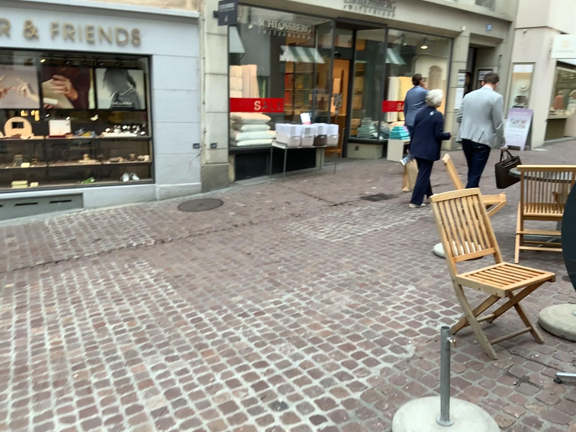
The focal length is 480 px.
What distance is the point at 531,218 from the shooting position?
430cm

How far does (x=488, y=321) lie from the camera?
3.09 metres

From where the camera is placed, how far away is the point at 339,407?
2398mm

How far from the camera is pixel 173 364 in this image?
2.91 metres

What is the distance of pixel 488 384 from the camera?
8.16 feet

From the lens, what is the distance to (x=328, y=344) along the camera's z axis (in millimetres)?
3037

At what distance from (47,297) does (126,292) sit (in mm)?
687

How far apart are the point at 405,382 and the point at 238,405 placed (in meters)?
0.89

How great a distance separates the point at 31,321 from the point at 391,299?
2.76 m

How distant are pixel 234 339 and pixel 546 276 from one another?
6.46 ft

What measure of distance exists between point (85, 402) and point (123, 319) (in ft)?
3.52

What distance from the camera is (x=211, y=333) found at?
3.31m

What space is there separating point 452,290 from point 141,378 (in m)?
2.39

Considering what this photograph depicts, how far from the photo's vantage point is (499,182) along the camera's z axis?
14.5ft

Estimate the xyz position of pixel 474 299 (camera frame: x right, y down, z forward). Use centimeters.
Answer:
(141, 61, 354)

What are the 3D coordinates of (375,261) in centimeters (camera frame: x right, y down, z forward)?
(88, 43, 457)

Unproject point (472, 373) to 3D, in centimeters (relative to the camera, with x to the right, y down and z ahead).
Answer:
(102, 85, 260)

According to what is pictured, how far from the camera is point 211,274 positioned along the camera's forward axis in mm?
4508
